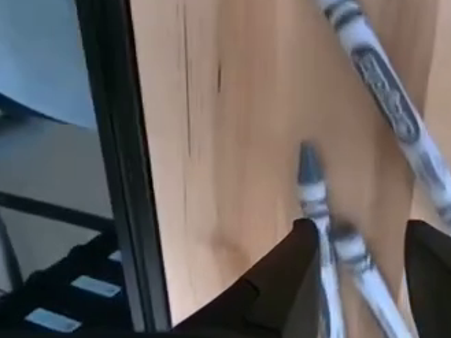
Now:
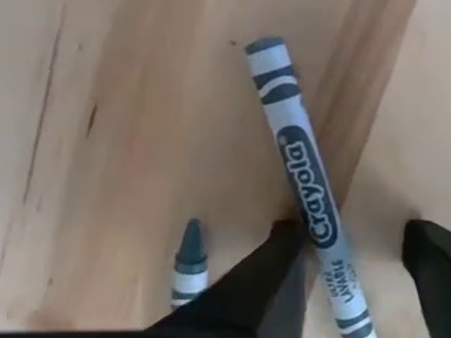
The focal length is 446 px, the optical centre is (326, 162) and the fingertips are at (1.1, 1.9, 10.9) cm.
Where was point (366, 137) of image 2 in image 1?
[432, 44]
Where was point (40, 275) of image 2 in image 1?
[211, 207]
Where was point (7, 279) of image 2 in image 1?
[191, 213]
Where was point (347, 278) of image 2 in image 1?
[436, 169]
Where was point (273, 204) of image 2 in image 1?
[368, 118]
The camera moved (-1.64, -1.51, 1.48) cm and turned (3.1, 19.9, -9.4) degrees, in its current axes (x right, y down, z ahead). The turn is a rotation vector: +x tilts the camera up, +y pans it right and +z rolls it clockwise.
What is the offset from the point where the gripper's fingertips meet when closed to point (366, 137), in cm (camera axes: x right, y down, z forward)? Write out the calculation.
Match in image 1: (432, 44)
Lens distortion: small
Corrected for the turn = (432, 44) rotated by (-3.1, -19.9, 9.4) degrees = (290, 78)
Disparity in x = 290 - 366 = -76 px
Pixels from centre = 290 - 326 = -36 px
Depth = (focal length * move right - pixels from centre * move ahead) / disparity = (446 * (-1.64) - (-36) * 1.48) / (-76) = (-731.44 - (-53.28)) / (-76) = -678.16 / (-76) = 8.9 cm
Right of the camera = (x - centre x) * depth / focal length = (366 - 326) * 8.9 / 446 = 0.8 cm
Down from the camera = (y - centre y) * depth / focal length = (137 - 162) * 8.9 / 446 = -0.5 cm
From the fingertips = (right, down, depth) - fingertips = (0.8, -0.5, 8.9) - (1.1, 1.9, 10.9) = (-0.3, -2.4, -2.0) cm
Between the fingers? no
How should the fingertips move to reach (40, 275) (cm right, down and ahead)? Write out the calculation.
Match in image 1: (211, 207)
Lens distortion: small
Corrected for the turn = (211, 207) rotated by (-3.1, -19.9, 9.4) degrees = (11, 204)
Disparity in y = 204 - 275 = -71 px
Pixels from centre = 204 - 162 = 42 px
Depth = (focal length * move down - pixels from centre * move ahead) / disparity = (446 * (-1.51) - 42 * 1.48) / (-71) = (-673.46 - 62.16) / (-71) = -735.62 / (-71) = 10.4 cm
Right of the camera = (x - centre x) * depth / focal length = (40 - 326) * 10.4 / 446 = -6.7 cm
Down from the camera = (y - centre y) * depth / focal length = (275 - 162) * 10.4 / 446 = 2.6 cm
From the fingertips = (right, down, depth) - fingertips = (-6.7, 2.6, 10.4) - (1.1, 1.9, 10.9) = (-7.8, 0.7, -0.5) cm
Between the fingers? no
